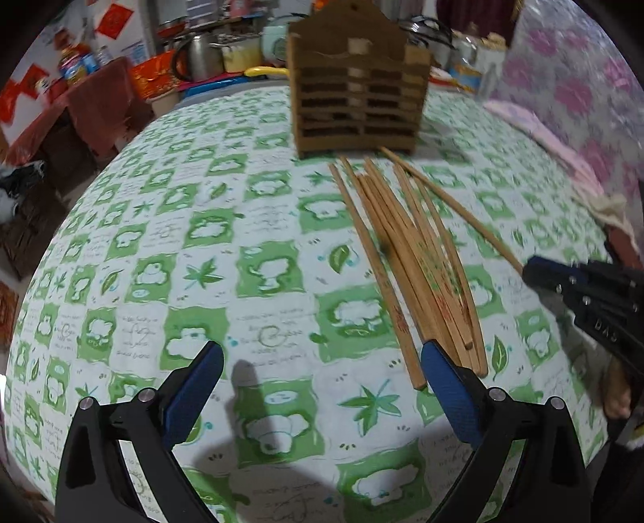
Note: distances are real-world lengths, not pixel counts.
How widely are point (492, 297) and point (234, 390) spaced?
0.177 meters

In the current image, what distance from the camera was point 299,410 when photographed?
108 millimetres

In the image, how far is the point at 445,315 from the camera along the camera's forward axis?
139 mm

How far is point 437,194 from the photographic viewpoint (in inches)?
8.38

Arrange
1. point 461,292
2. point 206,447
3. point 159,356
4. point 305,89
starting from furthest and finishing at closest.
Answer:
point 305,89 > point 461,292 > point 159,356 > point 206,447

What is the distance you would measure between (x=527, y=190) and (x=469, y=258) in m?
0.205

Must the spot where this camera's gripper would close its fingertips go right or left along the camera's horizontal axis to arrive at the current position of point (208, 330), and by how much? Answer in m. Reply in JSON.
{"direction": "left", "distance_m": 0.066}

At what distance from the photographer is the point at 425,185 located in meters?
0.220

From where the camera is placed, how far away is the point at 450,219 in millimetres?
193

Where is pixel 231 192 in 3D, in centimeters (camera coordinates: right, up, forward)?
(-8.4, 7.5, 20.5)

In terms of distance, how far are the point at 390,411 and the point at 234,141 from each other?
1.052 ft

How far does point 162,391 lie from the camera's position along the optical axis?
66mm

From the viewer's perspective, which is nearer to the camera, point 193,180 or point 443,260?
point 443,260

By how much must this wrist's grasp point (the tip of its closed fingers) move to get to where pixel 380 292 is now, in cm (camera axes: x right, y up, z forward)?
(3.6, 2.4, 1.9)

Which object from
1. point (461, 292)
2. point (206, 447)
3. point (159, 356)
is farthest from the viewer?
point (461, 292)

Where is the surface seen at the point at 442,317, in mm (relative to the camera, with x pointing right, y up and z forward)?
(73, -26, 138)

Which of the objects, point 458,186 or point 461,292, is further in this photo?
point 458,186

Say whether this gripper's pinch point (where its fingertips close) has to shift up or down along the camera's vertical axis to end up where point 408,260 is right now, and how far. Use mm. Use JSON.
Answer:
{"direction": "up", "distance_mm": 44}

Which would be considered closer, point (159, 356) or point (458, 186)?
point (159, 356)

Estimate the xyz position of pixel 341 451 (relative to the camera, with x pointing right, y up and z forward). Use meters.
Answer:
(0.009, -0.084, 0.096)

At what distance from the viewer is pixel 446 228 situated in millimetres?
186

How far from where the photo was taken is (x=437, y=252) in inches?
6.59

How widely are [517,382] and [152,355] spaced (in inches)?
8.94

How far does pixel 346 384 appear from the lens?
11.7cm

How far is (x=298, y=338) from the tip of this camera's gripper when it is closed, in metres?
0.014

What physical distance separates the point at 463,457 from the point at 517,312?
0.362ft

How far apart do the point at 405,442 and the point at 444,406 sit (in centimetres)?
3.5
